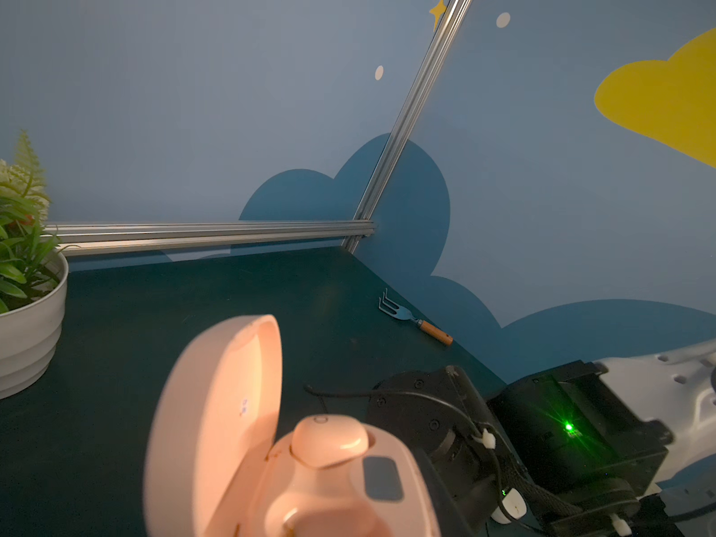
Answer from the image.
Estimate the distance from the camera to the surface at column 644, row 316. Report lengths in m. Just the number.

0.629

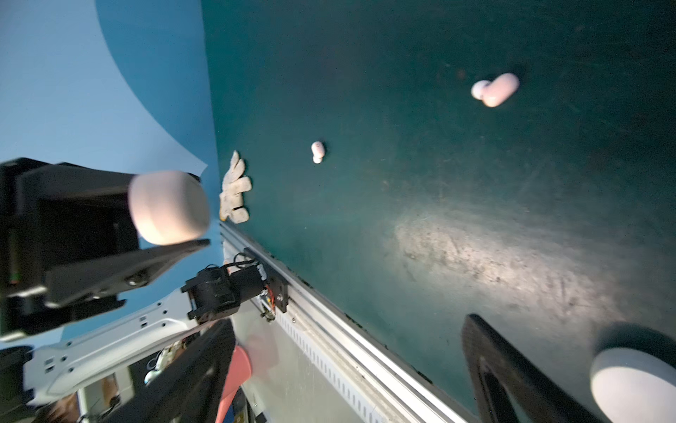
Estimate the distance from the camera to the surface at column 114, row 286. Report lengths in m. Just the number.

0.148

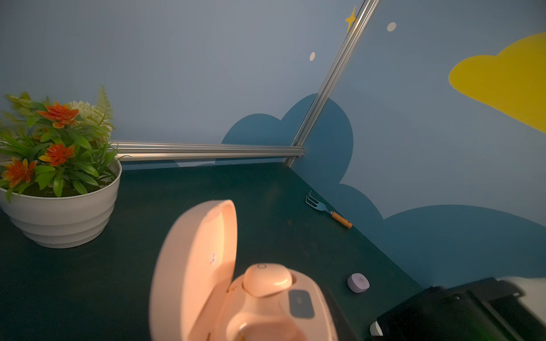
Estimate the distance from the camera to the surface at column 373, row 184. Report lengths in m. Just the number.

0.737

